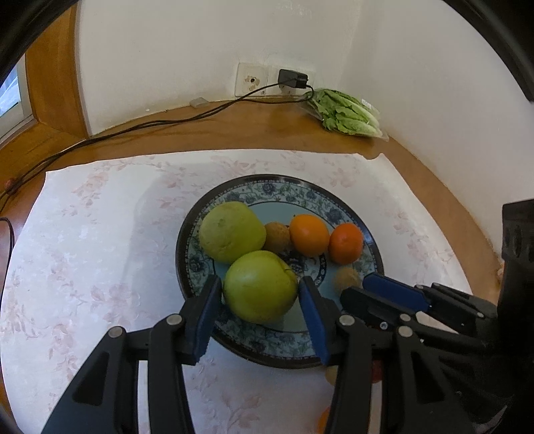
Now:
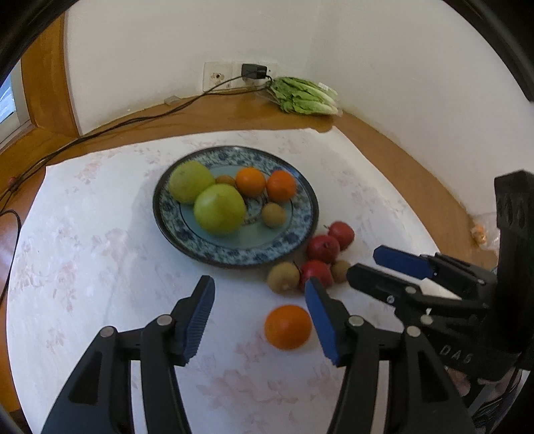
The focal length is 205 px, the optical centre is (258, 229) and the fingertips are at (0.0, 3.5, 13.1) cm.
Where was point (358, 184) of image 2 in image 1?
[413, 231]
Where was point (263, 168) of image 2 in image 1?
[318, 210]
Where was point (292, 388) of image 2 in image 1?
out of view
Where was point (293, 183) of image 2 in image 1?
[361, 240]
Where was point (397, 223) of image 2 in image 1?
[445, 279]
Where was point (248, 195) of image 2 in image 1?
[305, 253]
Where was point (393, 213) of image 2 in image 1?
[443, 267]
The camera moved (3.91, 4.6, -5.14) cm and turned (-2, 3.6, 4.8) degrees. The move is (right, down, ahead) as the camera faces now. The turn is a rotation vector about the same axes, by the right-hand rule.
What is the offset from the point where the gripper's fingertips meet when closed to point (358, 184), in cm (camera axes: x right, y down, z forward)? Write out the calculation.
In image 1: (413, 231)
Lens distortion: too large to triangulate
Depth: about 28.1 cm
Right of the camera: about 15.3 cm
Down from the camera: about -6.9 cm
From the fingertips = (right, down, depth) - fingertips = (15.3, -6.9, 28.1) - (0.0, 3.5, 13.1) = (15.3, -10.4, 15.0) cm
If I closed now, would that point be between the fingertips? no
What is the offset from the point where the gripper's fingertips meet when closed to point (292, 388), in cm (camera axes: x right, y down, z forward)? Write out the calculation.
In image 1: out of view, so can't triangulate
Depth: about 12.2 cm
Right of the camera: about 2.7 cm
Down from the camera: about 12.4 cm
From the fingertips = (right, down, depth) - fingertips = (2.7, 12.4, 12.2) - (0.0, 3.5, 13.1) = (2.7, 8.9, -0.9) cm
If I closed now, would that point be between the fingertips? no
